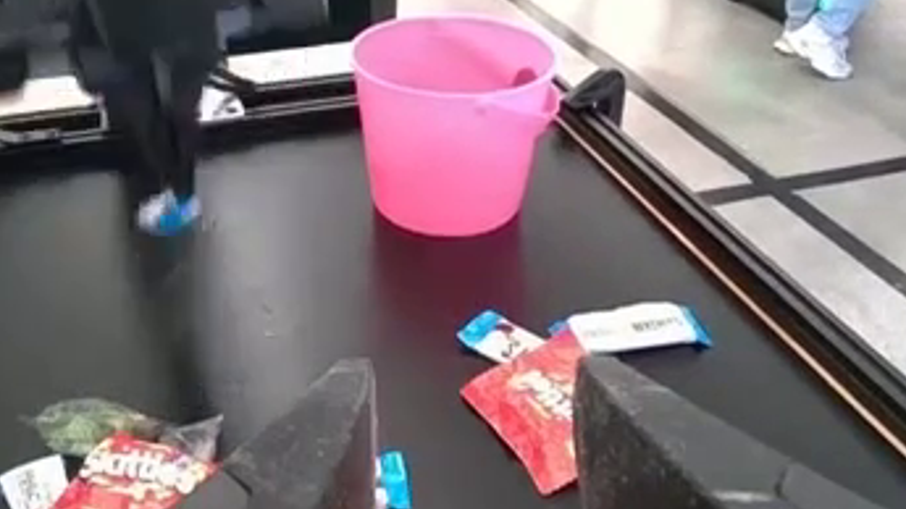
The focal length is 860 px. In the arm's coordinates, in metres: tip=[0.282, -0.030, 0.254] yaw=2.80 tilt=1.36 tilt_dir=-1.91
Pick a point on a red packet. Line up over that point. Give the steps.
Red packet: pixel (516, 394)
Spot straight below the gripper: below the picture
Offset right in the picture ~ 0.056 m
Offset up in the picture ~ 0.270 m
Picture right, in the arm's axes = (cos(yaw), sin(yaw)) = (cos(2.80), sin(2.80)) = (-0.942, 0.335)
Picture up, in the arm's axes = (-sin(yaw), cos(yaw)) = (-0.335, -0.942)
Move = offset right * picture right + offset up * picture up = 0.056 * (-0.942, 0.335) + 0.270 * (-0.335, -0.942) = (-0.143, -0.236) m
Target = tip + move = (0.282, -0.030) + (-0.143, -0.236) = (0.139, -0.266) m
Length of the move = sqrt((-0.143)**2 + (-0.236)**2) = 0.276 m
Lined up already (within 0.02 m)? 0.276 >= 0.02, so no
